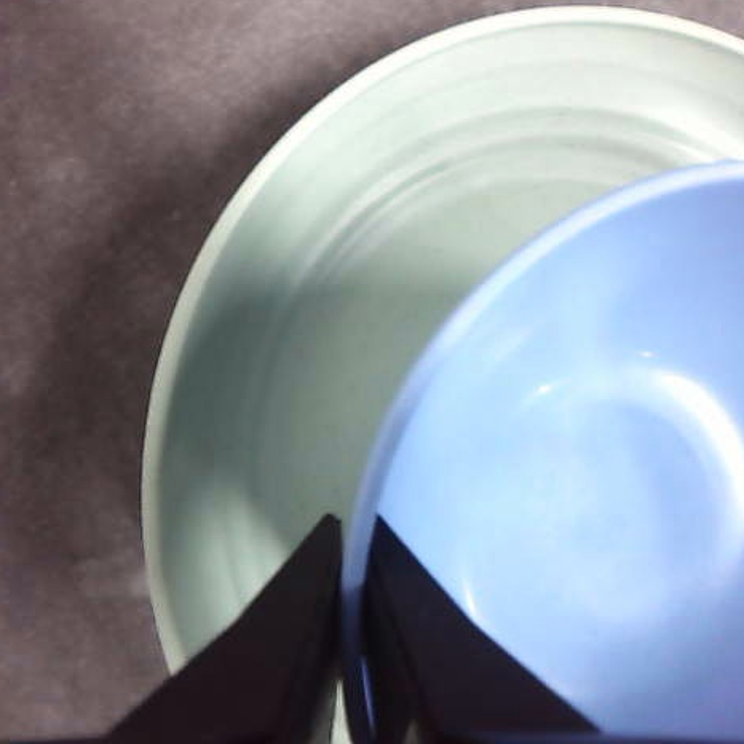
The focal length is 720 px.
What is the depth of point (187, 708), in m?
0.071
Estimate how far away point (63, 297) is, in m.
0.157
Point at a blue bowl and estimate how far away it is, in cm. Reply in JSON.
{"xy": [613, 457], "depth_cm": 16.0}
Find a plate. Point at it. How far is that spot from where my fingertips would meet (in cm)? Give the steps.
Where the fingertips would meet: pixel (359, 535), depth ≈ 12.3 cm
Plate: pixel (503, 120), depth ≈ 16.6 cm
Forward = object depth - fingertip depth = 16.6 - 12.3 = 4.3 cm
Right of the fingertips ≈ 3.3 cm
Down from the fingertips ≈ -8.5 cm
Total distance = sqrt(forward^2 + right^2 + down^2) = sqrt(4.3^2 + 3.3^2 + (-8.5)^2) = 10.1 cm
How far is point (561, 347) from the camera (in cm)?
14.9
